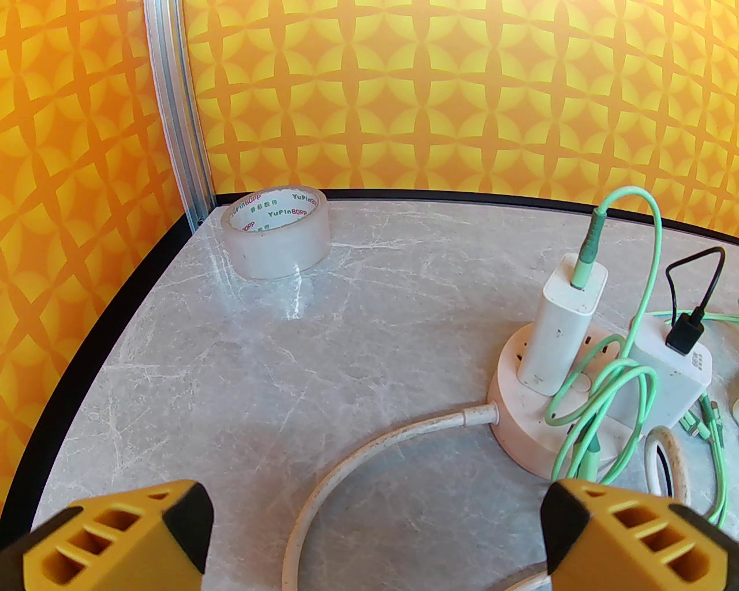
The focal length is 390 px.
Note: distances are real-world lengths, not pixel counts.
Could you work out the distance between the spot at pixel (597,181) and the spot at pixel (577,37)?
Looks like 181 millimetres.

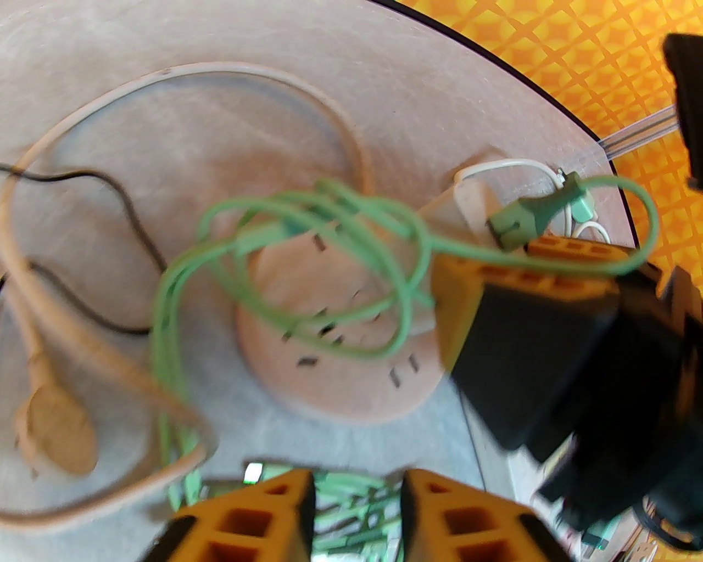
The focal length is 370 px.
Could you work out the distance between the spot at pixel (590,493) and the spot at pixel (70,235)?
Looks like 216 millimetres.

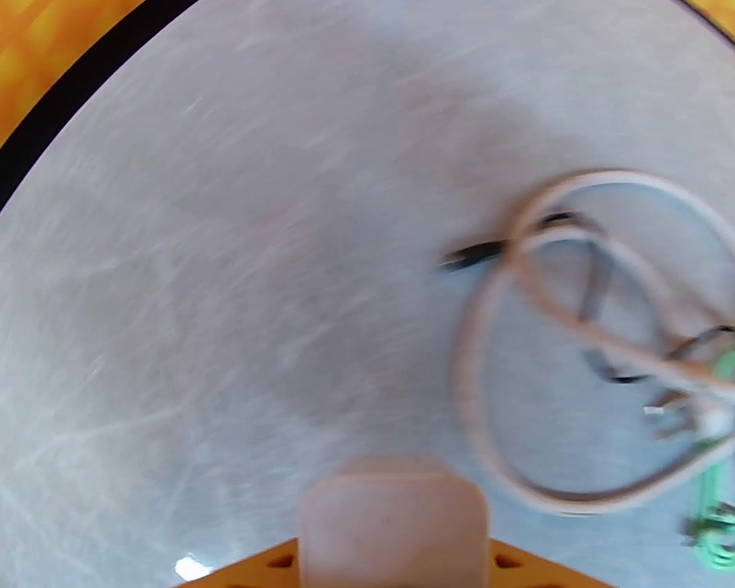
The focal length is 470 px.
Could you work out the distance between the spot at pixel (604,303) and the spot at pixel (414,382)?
Looks like 99 millimetres.

